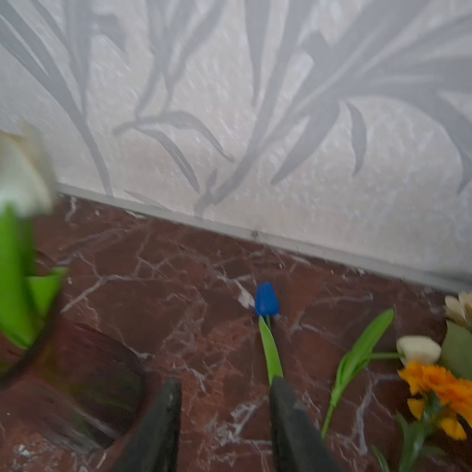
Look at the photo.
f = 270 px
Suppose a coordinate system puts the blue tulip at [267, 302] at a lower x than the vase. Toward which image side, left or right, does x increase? left
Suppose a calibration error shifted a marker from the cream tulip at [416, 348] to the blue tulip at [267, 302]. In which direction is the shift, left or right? left
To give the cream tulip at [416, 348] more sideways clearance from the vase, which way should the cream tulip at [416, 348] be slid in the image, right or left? right
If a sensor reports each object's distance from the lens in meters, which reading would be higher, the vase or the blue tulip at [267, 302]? the blue tulip
